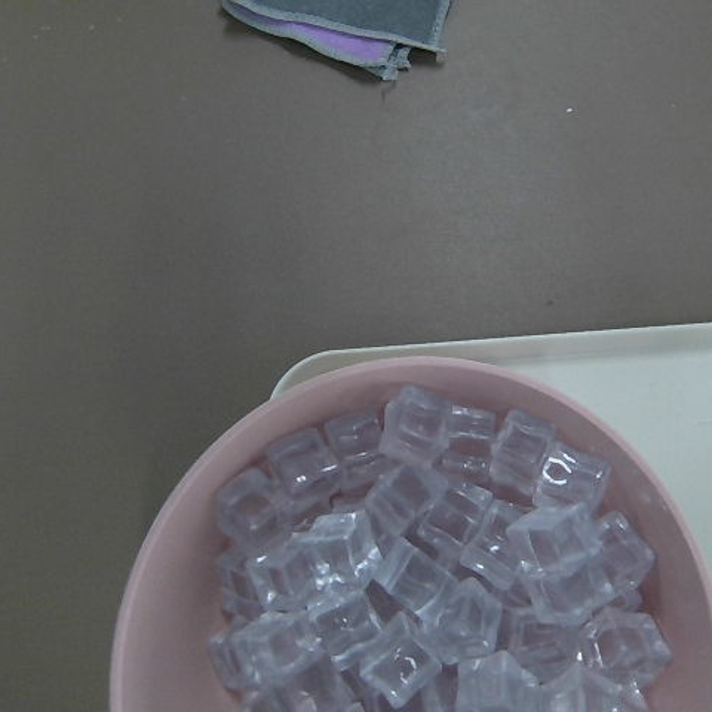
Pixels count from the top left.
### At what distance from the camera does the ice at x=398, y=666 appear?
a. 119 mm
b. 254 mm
b. 254 mm

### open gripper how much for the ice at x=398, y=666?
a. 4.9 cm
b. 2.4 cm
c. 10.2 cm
b. 2.4 cm

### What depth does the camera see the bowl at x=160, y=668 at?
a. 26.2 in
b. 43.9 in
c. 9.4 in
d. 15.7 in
c. 9.4 in

